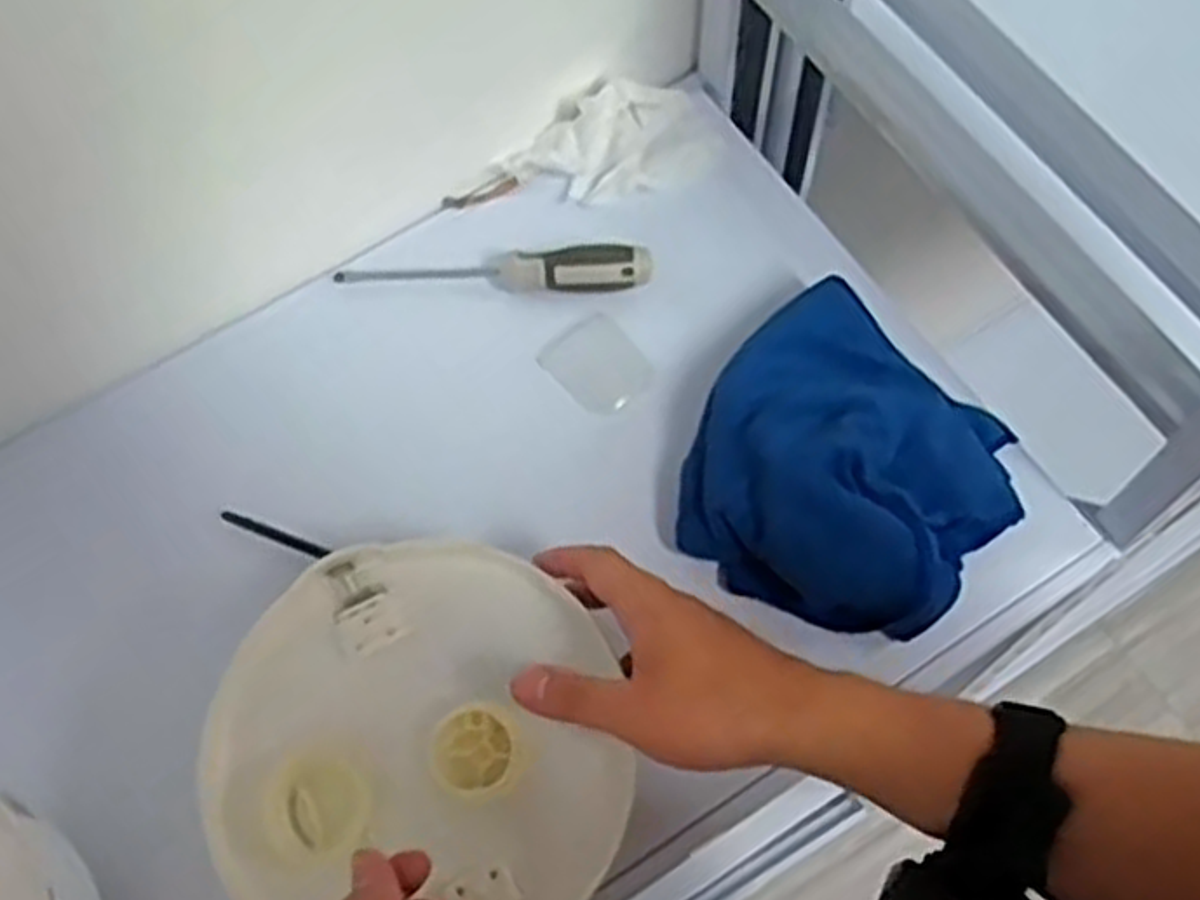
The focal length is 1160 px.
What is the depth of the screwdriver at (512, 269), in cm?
69.0
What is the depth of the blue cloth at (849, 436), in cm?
61.5
